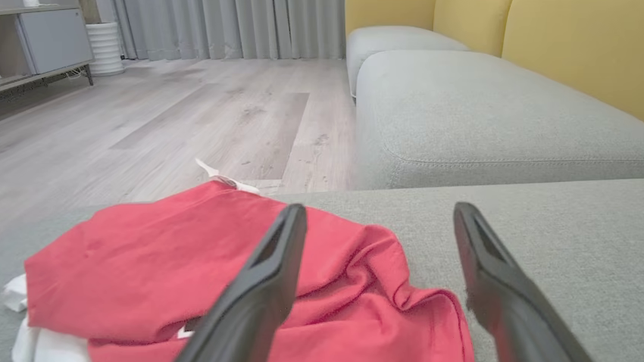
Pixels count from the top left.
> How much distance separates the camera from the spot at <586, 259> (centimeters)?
roughly 24.4 cm
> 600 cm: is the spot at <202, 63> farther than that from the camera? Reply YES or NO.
NO
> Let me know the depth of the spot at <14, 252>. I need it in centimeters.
roughly 34.0 cm
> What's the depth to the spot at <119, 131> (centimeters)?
roughly 179.3 cm
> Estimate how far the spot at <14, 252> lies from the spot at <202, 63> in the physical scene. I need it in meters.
roughly 3.290 m
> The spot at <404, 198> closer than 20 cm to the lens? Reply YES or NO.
NO
